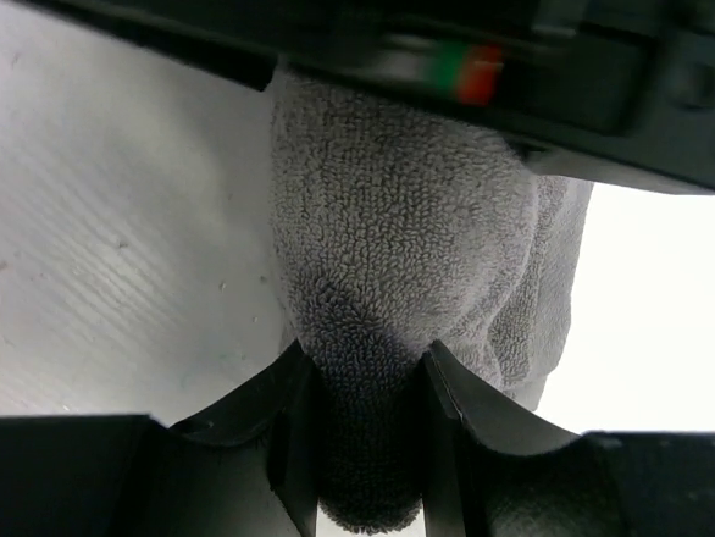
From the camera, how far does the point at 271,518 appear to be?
0.06 metres

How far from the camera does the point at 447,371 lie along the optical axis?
0.340ft

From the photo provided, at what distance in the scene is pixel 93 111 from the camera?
0.513 feet

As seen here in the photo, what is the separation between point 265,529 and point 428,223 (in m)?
0.07

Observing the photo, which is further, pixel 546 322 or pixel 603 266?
pixel 603 266

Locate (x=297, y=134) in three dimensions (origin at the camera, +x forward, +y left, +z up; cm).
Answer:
(10.7, 1.3, 2.9)

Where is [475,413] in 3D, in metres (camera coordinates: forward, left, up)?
(0.080, -0.020, -0.025)

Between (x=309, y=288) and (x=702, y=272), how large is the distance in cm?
25.2

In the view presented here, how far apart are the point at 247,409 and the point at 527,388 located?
6.10 inches

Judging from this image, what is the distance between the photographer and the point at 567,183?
189 mm

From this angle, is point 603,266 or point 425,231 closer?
point 425,231

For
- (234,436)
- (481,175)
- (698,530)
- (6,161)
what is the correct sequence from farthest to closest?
1. (6,161)
2. (481,175)
3. (234,436)
4. (698,530)

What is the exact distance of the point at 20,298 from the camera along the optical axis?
0.528ft

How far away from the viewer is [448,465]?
0.07 metres

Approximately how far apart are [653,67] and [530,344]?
0.15 m

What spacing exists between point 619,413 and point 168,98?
0.27 m

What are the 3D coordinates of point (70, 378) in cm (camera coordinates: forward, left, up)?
(17.1, 10.2, -3.9)

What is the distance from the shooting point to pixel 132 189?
0.540 feet

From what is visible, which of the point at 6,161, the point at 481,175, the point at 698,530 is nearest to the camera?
the point at 698,530

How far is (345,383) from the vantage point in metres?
0.11

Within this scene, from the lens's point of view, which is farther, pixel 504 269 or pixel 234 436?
pixel 504 269

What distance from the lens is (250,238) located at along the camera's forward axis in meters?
0.18
